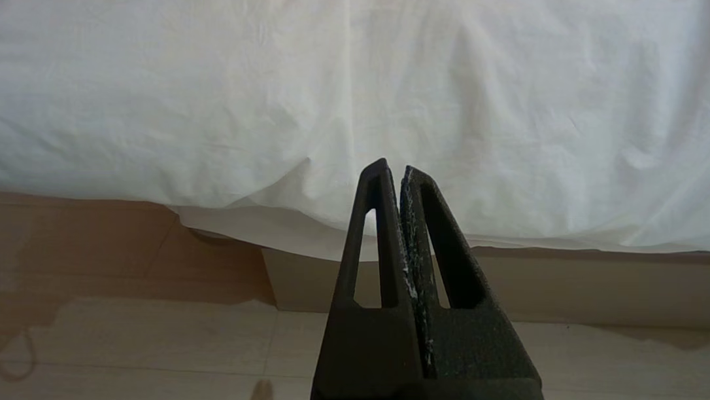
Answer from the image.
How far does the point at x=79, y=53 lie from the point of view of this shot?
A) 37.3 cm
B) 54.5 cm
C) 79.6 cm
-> A) 37.3 cm
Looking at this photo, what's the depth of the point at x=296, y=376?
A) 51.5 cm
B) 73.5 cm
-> B) 73.5 cm
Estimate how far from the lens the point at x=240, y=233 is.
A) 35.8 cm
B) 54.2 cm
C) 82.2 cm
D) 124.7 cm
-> B) 54.2 cm
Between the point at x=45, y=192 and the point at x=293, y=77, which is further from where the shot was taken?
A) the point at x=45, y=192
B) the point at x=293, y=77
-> A) the point at x=45, y=192
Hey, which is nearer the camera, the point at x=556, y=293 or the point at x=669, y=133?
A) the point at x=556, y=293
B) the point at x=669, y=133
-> B) the point at x=669, y=133
